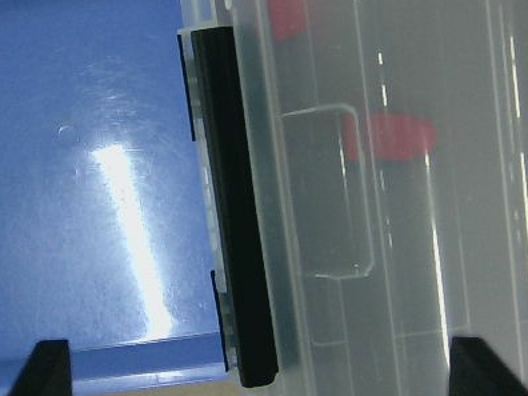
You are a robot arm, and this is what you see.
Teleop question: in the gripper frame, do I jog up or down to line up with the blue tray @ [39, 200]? down
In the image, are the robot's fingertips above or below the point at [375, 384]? above
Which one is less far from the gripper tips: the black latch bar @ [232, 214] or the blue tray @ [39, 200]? black latch bar
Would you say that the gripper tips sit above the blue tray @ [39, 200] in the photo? no
